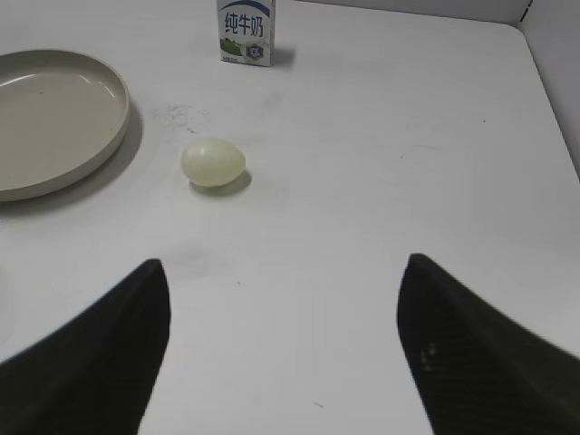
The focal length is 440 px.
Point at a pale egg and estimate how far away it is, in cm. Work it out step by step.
Pixel: (214, 161)
Edges: (180, 164), (246, 164)
Size in the image = 246 - 180 = 66 px
Real size ~ 5.6 cm
Distance from the camera = focal length * real size / size in the image = 440 * 5.6 / 66 = 37.3 cm
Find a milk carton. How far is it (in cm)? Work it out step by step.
Pixel: (245, 30)
Edges: (218, 33), (274, 33)
Size in the image = 274 - 218 = 56 px
Real size ~ 6.7 cm
Distance from the camera = focal length * real size / size in the image = 440 * 6.7 / 56 = 52.6 cm
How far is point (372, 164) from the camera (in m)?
0.445
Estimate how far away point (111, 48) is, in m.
0.566
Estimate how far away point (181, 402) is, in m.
0.303
